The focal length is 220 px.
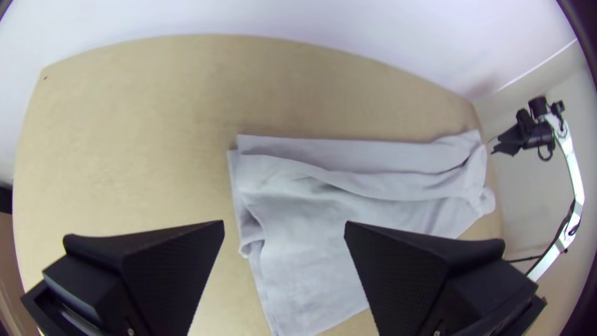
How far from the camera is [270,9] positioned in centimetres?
23.0

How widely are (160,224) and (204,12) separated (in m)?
0.257

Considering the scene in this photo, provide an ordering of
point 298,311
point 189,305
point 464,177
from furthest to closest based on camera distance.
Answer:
1. point 464,177
2. point 298,311
3. point 189,305

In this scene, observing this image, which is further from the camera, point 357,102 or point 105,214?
point 357,102

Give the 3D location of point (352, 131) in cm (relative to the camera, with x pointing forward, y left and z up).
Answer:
(27.1, -9.0, 5.2)

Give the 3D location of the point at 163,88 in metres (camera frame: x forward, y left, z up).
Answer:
(0.198, 0.133, 0.091)

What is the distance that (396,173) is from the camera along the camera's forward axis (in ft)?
0.884

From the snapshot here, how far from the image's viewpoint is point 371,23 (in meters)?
0.273

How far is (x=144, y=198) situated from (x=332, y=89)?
0.866 ft

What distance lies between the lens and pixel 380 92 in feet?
1.058

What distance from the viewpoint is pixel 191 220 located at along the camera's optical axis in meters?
0.177

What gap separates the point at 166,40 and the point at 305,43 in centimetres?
20.3

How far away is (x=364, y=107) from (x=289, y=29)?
0.166 meters

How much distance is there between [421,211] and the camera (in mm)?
271

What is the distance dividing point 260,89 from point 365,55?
0.259m

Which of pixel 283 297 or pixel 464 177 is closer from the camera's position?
pixel 283 297

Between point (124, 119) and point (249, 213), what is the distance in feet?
0.543

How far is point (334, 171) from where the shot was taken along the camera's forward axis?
23.4cm

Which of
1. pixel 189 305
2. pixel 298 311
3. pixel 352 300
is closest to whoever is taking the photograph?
pixel 189 305

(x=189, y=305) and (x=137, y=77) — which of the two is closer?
(x=189, y=305)

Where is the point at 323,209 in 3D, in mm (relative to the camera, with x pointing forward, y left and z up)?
(220, -40, -40)

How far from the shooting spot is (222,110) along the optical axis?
0.215 metres

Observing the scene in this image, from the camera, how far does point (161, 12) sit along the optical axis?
18.0 cm
